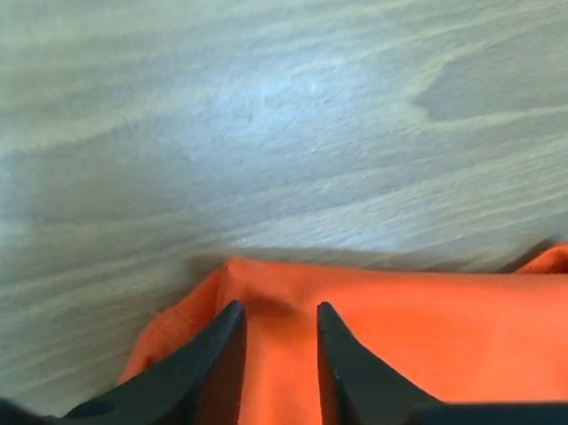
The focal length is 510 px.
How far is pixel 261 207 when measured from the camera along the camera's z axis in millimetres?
177

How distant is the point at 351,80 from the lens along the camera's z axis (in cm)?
18.6

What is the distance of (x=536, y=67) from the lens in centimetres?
22.1

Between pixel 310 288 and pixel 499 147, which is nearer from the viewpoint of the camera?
pixel 310 288

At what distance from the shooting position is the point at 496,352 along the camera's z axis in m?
0.19

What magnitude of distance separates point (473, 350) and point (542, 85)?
122mm

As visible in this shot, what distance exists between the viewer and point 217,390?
9.7 centimetres

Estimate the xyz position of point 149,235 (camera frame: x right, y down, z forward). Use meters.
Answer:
(-0.042, 0.007, 0.163)

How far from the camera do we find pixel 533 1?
0.22 metres

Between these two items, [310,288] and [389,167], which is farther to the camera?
[389,167]

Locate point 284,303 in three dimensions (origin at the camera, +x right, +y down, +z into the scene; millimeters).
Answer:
(0, 28, 158)

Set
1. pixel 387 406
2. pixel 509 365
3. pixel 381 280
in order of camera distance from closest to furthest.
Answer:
pixel 387 406 → pixel 381 280 → pixel 509 365

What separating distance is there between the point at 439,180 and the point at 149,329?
12.6 centimetres

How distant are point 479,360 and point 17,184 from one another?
0.544 feet

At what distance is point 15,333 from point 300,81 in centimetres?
12.0

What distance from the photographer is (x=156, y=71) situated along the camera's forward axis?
0.16 meters

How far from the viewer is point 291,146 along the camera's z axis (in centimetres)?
17.9

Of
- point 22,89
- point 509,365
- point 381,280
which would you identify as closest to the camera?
point 22,89

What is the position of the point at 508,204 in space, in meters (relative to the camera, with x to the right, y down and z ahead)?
(0.100, -0.004, 0.225)

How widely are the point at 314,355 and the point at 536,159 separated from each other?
14.1cm

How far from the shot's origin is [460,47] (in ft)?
0.67

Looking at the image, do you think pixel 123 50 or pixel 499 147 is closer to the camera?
pixel 123 50
